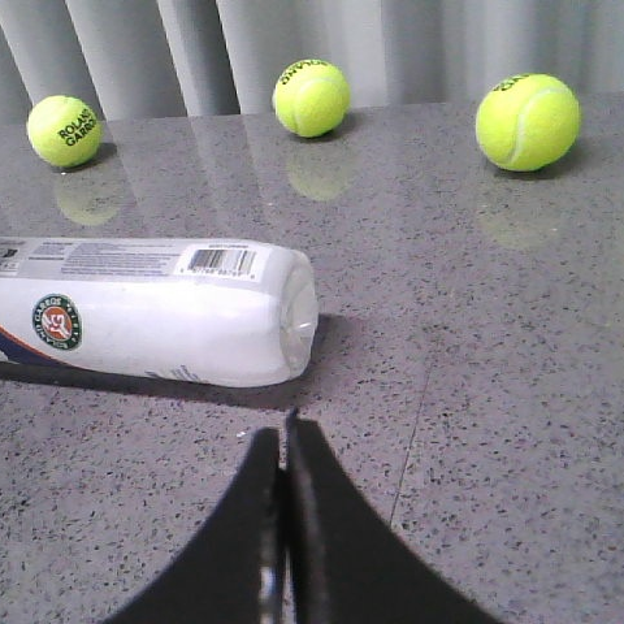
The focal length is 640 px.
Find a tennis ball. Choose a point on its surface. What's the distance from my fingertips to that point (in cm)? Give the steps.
Where the fingertips would meet: pixel (291, 472), depth ≈ 11.7 cm
Tennis ball: pixel (529, 116), depth ≈ 42.3 cm
Forward = object depth - fingertip depth = 42.3 - 11.7 = 30.6 cm
Right of the fingertips ≈ 16.4 cm
Down from the fingertips ≈ -15.0 cm
Total distance = sqrt(forward^2 + right^2 + down^2) = sqrt(30.6^2 + 16.4^2 + (-15.0)^2) = 37.8 cm
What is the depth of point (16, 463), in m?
0.32
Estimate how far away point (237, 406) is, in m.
0.32
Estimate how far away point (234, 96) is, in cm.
72.2
